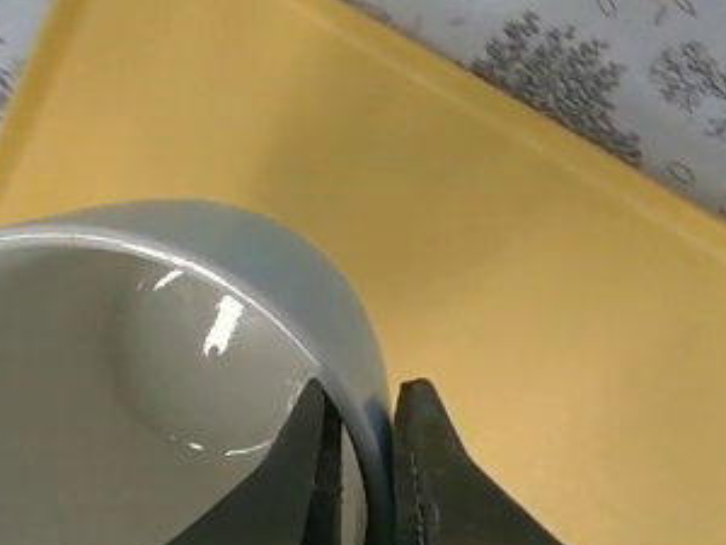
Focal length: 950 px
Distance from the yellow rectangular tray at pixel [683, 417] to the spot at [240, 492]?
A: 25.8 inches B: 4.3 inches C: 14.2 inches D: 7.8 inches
D: 7.8 inches
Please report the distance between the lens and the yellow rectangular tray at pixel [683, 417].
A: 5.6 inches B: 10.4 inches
B: 10.4 inches
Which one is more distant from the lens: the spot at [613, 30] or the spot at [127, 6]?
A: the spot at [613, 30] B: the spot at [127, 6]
B: the spot at [127, 6]
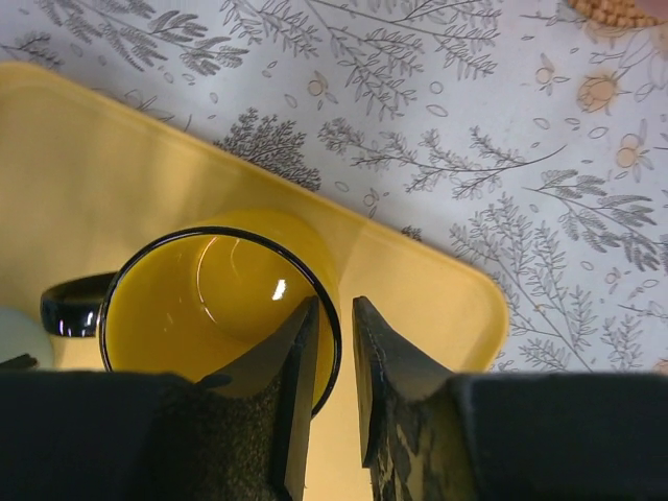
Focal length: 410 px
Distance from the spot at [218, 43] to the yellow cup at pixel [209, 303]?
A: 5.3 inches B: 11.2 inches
A: 5.3 inches
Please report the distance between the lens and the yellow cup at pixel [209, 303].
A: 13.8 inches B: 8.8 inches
B: 8.8 inches
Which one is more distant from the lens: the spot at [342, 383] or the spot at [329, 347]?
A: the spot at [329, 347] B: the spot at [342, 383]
B: the spot at [342, 383]
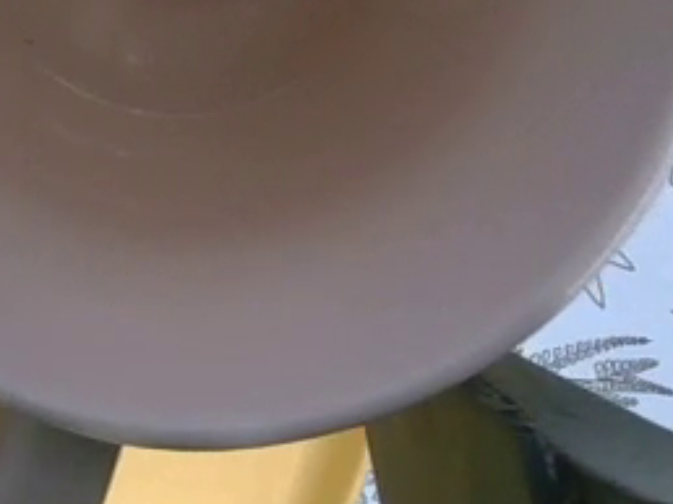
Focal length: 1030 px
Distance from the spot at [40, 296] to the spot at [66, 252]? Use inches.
0.3 inches
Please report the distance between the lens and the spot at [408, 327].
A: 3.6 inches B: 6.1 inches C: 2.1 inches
A: 3.6 inches
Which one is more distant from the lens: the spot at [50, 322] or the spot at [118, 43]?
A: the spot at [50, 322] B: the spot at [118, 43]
B: the spot at [118, 43]
